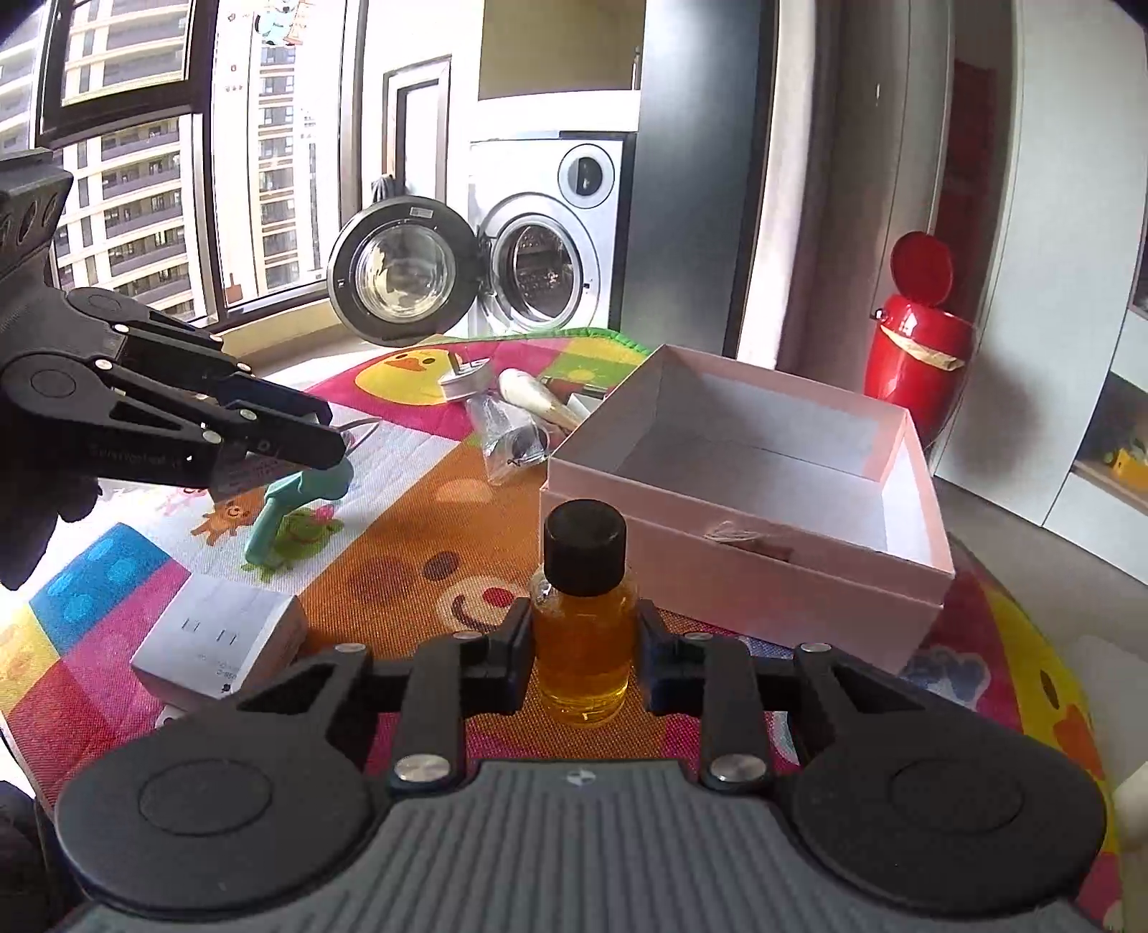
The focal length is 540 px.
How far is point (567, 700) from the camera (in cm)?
13.4
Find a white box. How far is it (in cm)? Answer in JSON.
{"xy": [216, 636], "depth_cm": 19.1}
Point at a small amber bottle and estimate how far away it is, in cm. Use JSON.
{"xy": [585, 639], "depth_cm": 11.8}
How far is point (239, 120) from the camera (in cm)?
143.2
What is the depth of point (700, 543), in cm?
23.4
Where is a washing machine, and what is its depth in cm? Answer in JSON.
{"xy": [546, 266], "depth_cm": 158.8}
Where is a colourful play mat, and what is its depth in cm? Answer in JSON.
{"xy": [445, 517], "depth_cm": 31.6}
